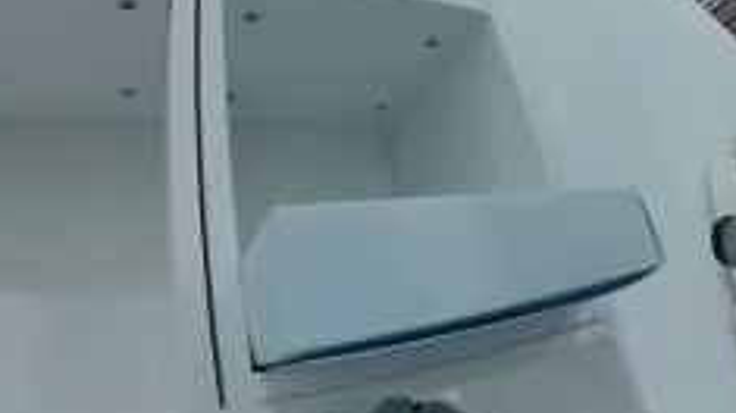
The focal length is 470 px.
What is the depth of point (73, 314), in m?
0.368
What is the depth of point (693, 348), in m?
0.767
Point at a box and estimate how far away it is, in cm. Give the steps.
Location: (433, 270)
Edge pixels: (434, 199), (462, 330)
Size in the image = √((462 - 434)² + (330 - 199)²) = 134 px
True size ≈ 6.4 cm
Depth = focal length · true size / size in the image = 470 · 6.4 / 134 = 22.4 cm
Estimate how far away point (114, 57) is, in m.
0.376
